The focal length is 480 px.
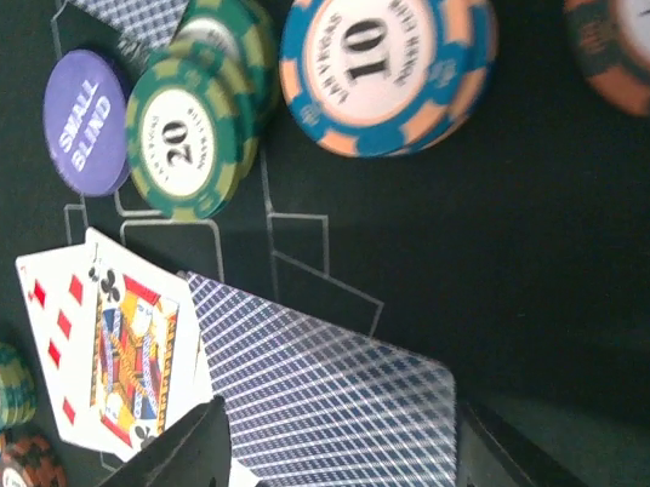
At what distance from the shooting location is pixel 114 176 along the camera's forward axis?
0.509 feet

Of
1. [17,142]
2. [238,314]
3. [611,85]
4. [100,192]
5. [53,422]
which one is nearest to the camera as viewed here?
[611,85]

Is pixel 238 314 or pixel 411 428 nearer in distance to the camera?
pixel 411 428

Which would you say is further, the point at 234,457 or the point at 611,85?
the point at 234,457

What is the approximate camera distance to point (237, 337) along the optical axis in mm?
139

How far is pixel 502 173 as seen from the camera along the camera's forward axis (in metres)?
0.096

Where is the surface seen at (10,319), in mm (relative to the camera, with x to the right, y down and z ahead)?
(-148, 36, 221)

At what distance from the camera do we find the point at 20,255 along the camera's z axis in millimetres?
204

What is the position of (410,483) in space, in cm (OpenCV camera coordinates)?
(2.2, 6.1, 11.7)

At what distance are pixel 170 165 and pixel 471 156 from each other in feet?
0.242

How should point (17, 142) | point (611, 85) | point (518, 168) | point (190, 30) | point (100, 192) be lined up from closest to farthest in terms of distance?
point (611, 85) → point (518, 168) → point (190, 30) → point (100, 192) → point (17, 142)

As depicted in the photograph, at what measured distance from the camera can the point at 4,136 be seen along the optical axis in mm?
195

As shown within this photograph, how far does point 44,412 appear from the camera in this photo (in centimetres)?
21.8

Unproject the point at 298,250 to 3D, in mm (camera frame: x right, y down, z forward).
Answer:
(-7, 2, 126)

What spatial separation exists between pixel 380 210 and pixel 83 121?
4.30 inches

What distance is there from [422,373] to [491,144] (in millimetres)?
54

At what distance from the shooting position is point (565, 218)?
0.091m

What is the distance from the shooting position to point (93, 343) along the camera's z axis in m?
0.181

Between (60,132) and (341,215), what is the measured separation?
0.370 feet

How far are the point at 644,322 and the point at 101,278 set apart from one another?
0.165 m

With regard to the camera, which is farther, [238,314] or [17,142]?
[17,142]

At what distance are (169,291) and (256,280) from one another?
35 millimetres

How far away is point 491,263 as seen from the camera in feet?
0.327
